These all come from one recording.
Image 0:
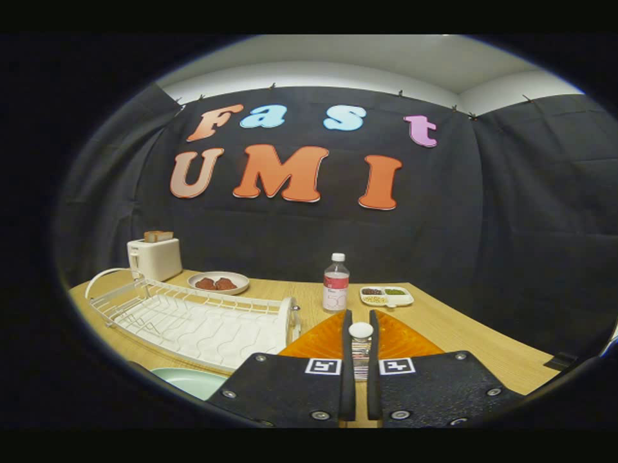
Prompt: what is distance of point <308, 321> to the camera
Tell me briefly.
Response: The camera is 439mm from point <308, 321>.

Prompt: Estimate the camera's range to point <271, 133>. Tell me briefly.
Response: That's 786mm.

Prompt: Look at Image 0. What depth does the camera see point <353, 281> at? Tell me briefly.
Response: The camera is 794mm from point <353, 281>.

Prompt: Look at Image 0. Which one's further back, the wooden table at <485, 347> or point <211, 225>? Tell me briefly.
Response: Point <211, 225>.

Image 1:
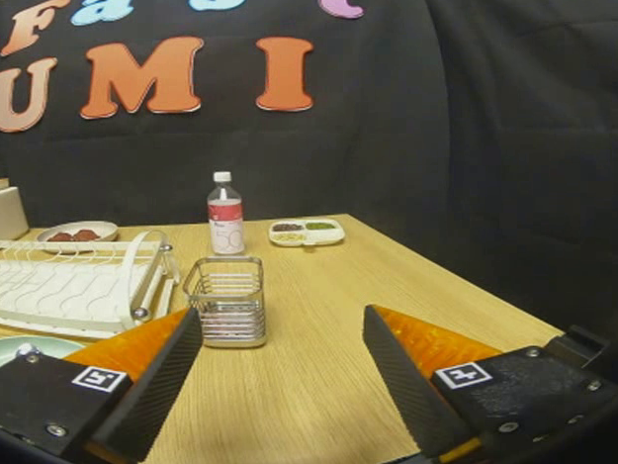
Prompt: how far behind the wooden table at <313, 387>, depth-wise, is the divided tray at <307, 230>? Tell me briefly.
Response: About 428mm.

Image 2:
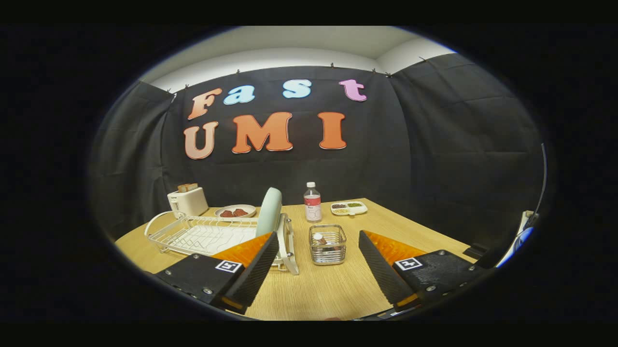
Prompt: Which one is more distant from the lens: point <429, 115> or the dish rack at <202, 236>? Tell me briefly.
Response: Point <429, 115> is the farther one.

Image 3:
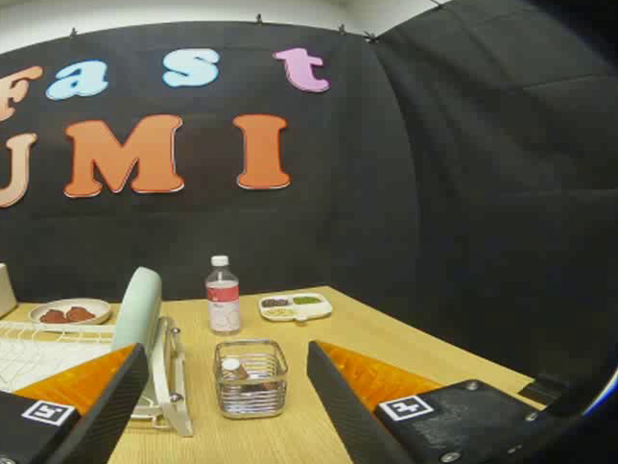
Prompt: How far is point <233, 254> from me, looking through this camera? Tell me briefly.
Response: Maybe 853mm.

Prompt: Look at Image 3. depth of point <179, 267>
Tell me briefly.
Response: Looks like 800mm.

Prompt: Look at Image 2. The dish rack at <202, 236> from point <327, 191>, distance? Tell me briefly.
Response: Straight line: 682mm.

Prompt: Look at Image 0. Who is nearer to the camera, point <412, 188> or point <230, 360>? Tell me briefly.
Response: It's point <230, 360>.

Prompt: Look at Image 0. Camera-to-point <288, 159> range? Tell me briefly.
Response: 786mm, roughly.

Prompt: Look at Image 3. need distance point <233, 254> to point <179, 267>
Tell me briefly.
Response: Just about 158mm.

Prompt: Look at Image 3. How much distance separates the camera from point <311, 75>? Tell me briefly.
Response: Approximately 913mm.

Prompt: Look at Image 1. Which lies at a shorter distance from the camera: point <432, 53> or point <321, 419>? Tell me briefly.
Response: Point <321, 419> sits closer.

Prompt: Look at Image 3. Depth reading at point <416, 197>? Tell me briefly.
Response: About 988mm.

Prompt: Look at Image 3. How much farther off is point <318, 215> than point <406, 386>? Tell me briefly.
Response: Point <318, 215> is 831mm farther back.

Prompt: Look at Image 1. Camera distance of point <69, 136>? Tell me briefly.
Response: 675mm, roughly.

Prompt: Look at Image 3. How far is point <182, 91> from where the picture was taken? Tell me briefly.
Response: The camera is 776mm from point <182, 91>.

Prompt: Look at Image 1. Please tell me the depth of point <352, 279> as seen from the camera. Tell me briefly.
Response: Estimated at 482mm.

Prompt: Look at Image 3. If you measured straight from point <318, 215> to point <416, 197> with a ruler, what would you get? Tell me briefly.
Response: They're about 343mm apart.

